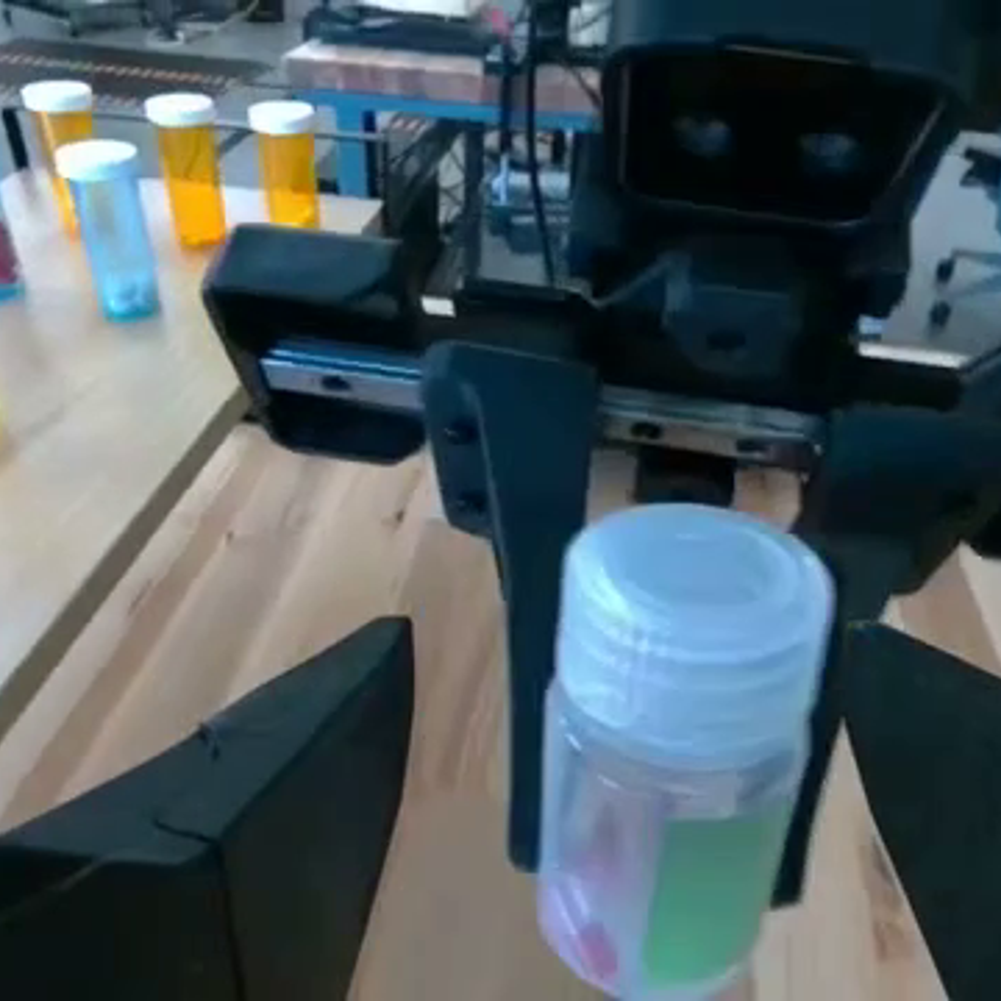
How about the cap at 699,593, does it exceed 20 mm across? yep
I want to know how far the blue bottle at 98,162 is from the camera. 31.5 cm
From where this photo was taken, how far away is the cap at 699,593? 10.4 cm
